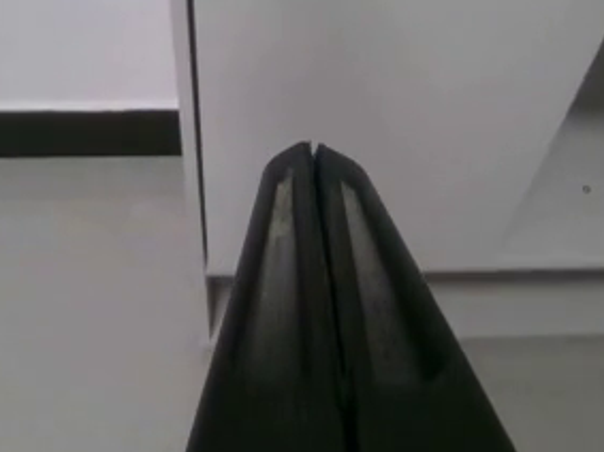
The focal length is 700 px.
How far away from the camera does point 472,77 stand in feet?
1.224

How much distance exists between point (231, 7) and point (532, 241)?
323 mm

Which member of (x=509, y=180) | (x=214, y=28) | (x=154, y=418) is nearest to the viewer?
(x=214, y=28)

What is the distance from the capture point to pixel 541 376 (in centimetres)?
61.8

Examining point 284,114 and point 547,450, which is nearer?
point 284,114

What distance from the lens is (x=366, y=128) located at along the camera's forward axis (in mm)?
394

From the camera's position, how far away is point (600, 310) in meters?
0.643

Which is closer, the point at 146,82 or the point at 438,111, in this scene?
the point at 438,111

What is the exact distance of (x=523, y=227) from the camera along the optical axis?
1.789 feet

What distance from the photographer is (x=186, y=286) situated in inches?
24.25

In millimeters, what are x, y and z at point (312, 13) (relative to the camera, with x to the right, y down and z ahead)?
(4, -102, 329)

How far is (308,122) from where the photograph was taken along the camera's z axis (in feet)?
1.265

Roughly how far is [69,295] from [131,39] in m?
0.230

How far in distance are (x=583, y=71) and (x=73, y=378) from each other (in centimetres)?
44.0

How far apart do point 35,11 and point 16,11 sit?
16 mm

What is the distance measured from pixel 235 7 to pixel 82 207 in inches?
14.99

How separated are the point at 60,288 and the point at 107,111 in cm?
16.8

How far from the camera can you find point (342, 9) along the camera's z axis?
1.081 feet

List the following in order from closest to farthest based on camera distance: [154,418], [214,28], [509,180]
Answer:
[214,28]
[509,180]
[154,418]

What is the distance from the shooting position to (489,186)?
0.451 m

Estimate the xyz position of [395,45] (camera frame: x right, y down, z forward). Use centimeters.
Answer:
(4.6, -9.1, 35.0)

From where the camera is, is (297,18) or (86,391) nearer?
(297,18)

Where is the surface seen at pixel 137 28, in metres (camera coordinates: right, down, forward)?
(-0.141, -0.168, 0.577)
